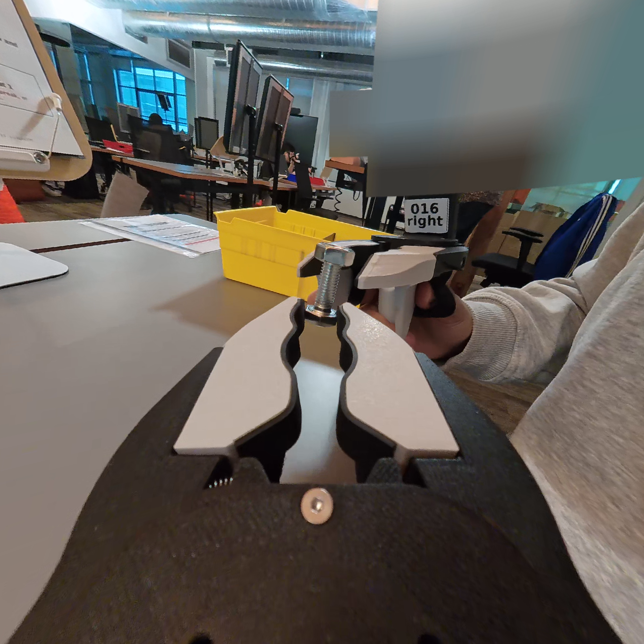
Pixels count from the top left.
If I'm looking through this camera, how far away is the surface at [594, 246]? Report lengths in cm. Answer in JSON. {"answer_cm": 166.0}
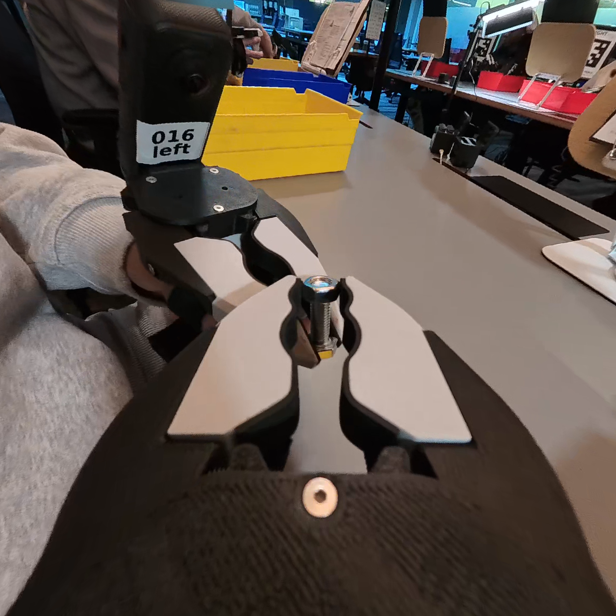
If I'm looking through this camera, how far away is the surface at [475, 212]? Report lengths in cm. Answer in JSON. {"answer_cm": 48.7}
